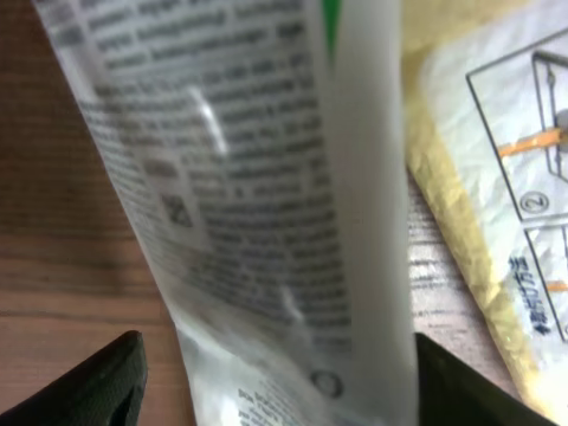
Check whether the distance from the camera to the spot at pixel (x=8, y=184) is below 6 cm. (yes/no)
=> No
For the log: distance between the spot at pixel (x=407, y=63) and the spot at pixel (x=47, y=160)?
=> 8.7 cm
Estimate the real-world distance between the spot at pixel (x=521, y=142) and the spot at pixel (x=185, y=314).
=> 9.8 cm
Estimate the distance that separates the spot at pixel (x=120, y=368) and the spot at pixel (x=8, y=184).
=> 5.4 cm
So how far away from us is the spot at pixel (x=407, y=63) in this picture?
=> 8.4 cm
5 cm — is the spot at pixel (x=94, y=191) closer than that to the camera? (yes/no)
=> No
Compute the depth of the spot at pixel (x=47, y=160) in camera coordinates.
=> 9.1 cm
